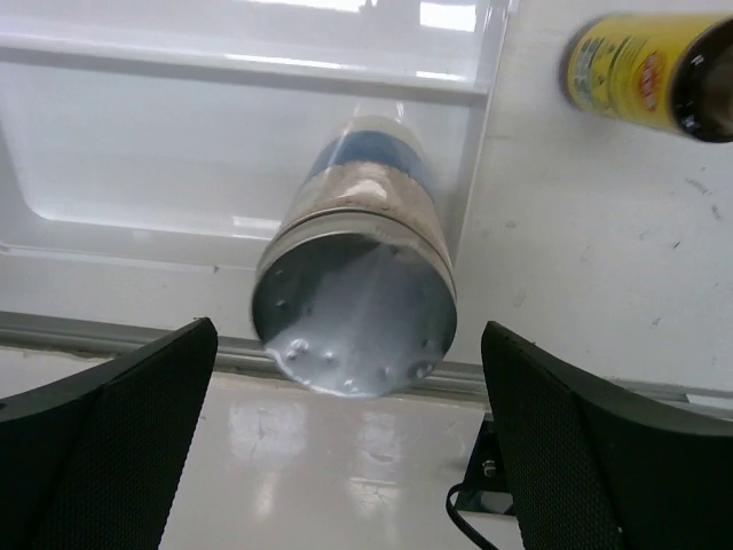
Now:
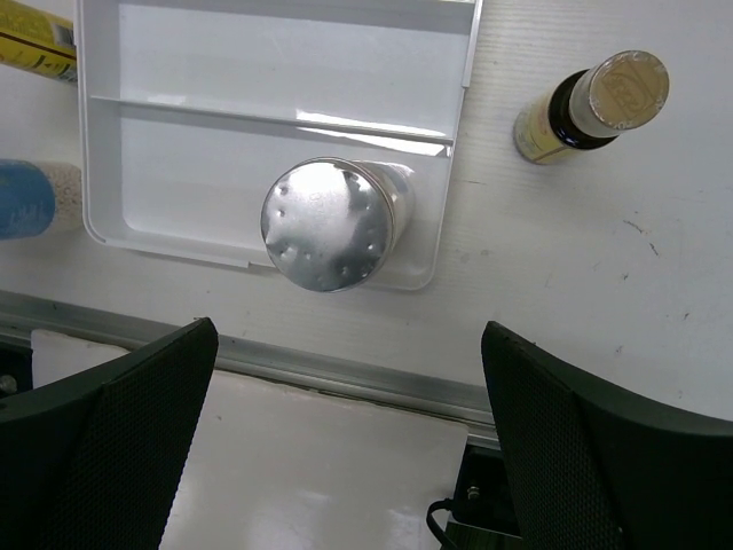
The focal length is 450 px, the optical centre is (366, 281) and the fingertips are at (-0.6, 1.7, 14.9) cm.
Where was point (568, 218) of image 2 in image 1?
[617, 178]
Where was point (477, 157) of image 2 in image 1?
[507, 103]
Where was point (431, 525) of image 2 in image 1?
[451, 514]
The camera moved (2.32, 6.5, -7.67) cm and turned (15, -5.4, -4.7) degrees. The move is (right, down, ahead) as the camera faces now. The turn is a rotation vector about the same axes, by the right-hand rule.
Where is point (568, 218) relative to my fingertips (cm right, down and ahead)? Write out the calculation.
Match in image 1: (617, 178)
Lens distortion: small
Without the rotation = (617, 178) rotated by (-15, 5.4, 4.7) degrees = (673, 318)
Shift in x = 673 - 568 = 105 px
Pixels from centre = 673 - 366 = 307 px
Depth = (focal length · move right - pixels from centre · move ahead) / shift = (450 · 2.32 - 307 · (-7.67)) / 105 = (1044 - (-2354.69)) / 105 = 3398.69 / 105 = 32.4 cm
Right of the camera = (x - centre x) · depth / focal length = (568 - 366) · 32.4 / 450 = 14.5 cm
Down from the camera = (y - centre y) · depth / focal length = (218 - 281) · 32.4 / 450 = -4.5 cm
Offset = (right, down, depth) - fingertips = (14.5, -4.5, 32.4) - (-0.6, 1.7, 14.9) = (15.1, -6.2, 17.5) cm
If I closed now, would that point be between the fingertips? no
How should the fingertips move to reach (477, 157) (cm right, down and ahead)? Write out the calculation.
Match in image 1: (507, 103)
Lens distortion: small
Without the rotation = (507, 103) rotated by (-15, 5.4, 4.7) degrees = (554, 238)
Shift in y = 238 - 157 = 81 px
Pixels from centre = 238 - 281 = -43 px
Depth = (focal length · move down - pixels from centre · move ahead) / shift = (450 · 6.5 - (-43) · (-7.67)) / 81 = (2925 - 329.81) / 81 = 2595.19 / 81 = 32.0 cm
Right of the camera = (x - centre x) · depth / focal length = (477 - 366) · 32.0 / 450 = 7.9 cm
Down from the camera = (y - centre y) · depth / focal length = (157 - 281) · 32.0 / 450 = -8.8 cm
Offset = (right, down, depth) - fingertips = (7.9, -8.8, 32.0) - (-0.6, 1.7, 14.9) = (8.5, -10.5, 17.1) cm
If I closed now, would that point be between the fingertips? no
